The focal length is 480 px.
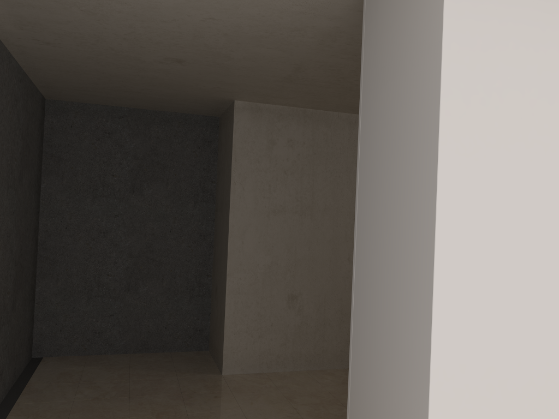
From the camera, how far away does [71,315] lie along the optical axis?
187 inches

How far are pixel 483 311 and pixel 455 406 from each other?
0.33 m

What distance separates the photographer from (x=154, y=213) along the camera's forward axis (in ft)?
16.4

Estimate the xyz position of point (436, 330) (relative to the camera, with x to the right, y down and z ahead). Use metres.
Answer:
(0.51, 0.40, 1.58)

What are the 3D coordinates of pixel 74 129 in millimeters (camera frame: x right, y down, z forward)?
(-2019, -793, 4768)

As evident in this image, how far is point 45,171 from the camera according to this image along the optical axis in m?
4.69

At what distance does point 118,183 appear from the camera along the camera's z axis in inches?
192

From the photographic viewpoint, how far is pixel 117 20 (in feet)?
8.83

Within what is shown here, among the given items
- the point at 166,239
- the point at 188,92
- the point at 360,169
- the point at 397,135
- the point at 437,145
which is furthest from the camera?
the point at 166,239

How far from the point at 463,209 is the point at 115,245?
3.99m

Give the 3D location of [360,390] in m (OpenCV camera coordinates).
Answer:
(0.34, 0.76, 2.02)

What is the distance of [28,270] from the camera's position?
4.29 m

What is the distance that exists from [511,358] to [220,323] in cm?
327

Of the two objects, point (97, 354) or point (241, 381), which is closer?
point (241, 381)

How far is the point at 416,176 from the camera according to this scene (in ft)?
5.58

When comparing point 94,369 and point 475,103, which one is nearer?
point 475,103

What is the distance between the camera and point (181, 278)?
506 centimetres

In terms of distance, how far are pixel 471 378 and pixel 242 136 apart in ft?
10.6

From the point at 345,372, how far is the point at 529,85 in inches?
139

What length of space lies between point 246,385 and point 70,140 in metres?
2.88

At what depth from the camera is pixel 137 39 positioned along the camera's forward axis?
2.97m

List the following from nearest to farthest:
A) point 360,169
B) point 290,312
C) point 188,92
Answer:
1. point 360,169
2. point 188,92
3. point 290,312

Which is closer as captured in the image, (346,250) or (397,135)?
(397,135)
